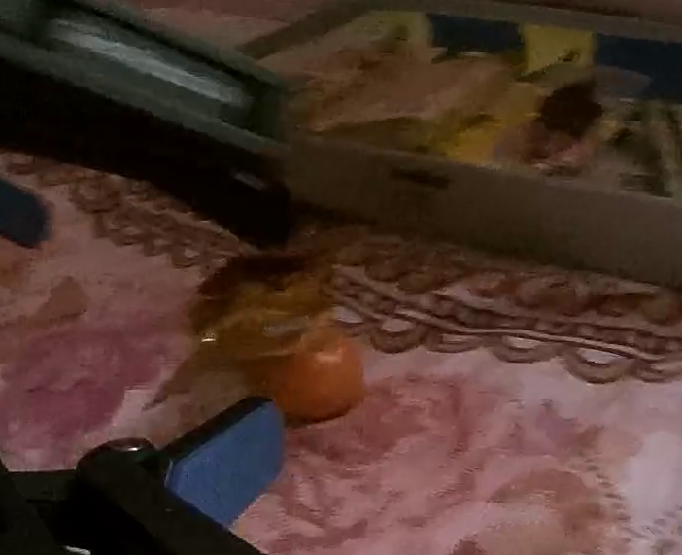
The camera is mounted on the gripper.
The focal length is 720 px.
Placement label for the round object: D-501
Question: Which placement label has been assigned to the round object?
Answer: The round object has been assigned the placement label D-501.

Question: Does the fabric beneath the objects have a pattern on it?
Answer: Yes, the fabric beneath the objects is patterned.

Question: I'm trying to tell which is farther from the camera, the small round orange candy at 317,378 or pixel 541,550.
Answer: My answer is the small round orange candy at 317,378.

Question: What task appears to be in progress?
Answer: Picking up a small round object

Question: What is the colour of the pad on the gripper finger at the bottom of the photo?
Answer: The pad on the gripper finger is blue.

